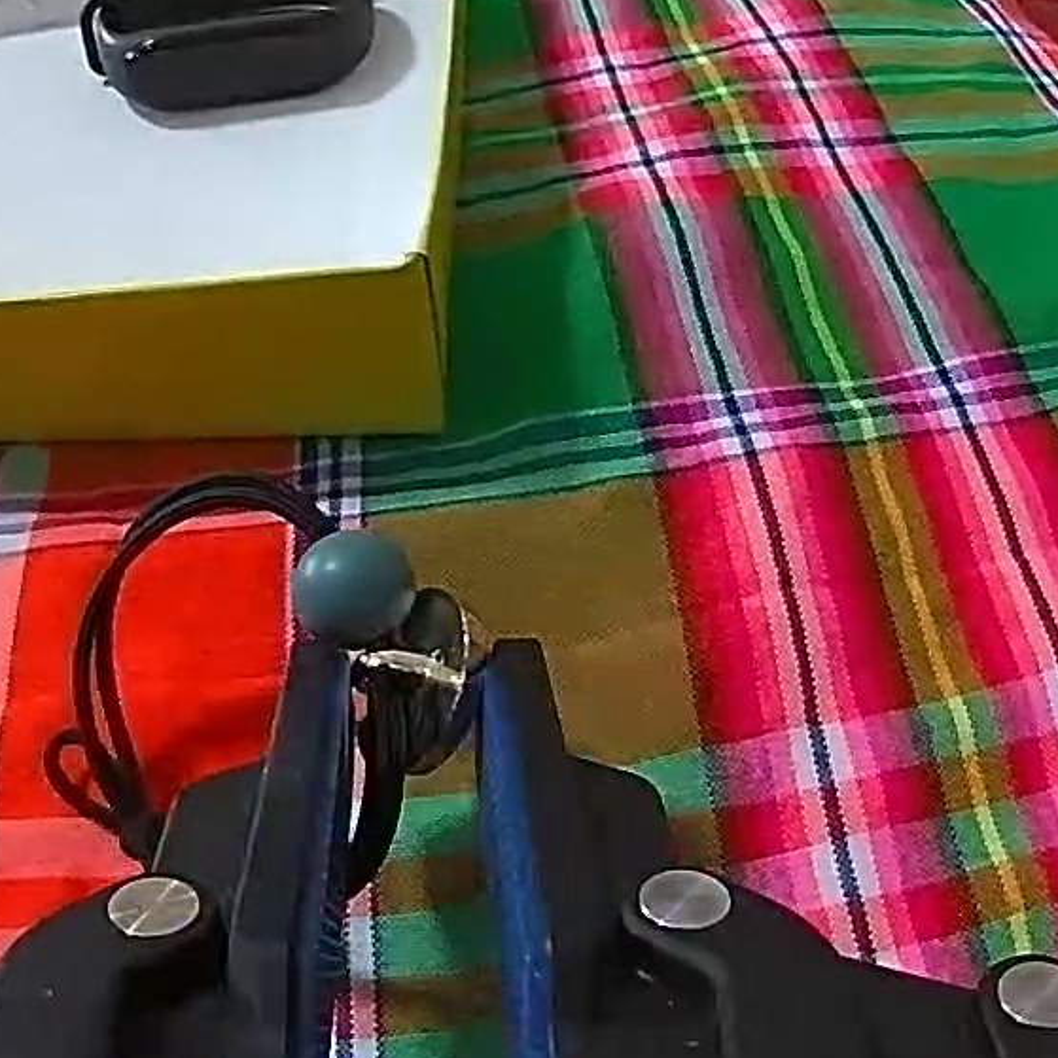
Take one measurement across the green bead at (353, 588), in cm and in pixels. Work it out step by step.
Physical size ≈ 1.3 cm
Edge pixels: (294, 568), (409, 607)
Size in pixels = √((409 − 294)² + (607 − 568)²) = 121 px
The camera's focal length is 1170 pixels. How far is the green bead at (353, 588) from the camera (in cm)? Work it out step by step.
Depth = focal length × physical size / size in pixels = 1170 × 1.3 / 121 = 12.6 cm
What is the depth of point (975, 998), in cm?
6.7
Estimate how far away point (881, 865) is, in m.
0.12
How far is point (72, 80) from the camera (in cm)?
26.6
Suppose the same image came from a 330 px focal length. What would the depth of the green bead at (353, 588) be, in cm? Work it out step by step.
Depth = focal length × physical size / size in pixels = 330 × 1.3 / 121 = 3.5 cm
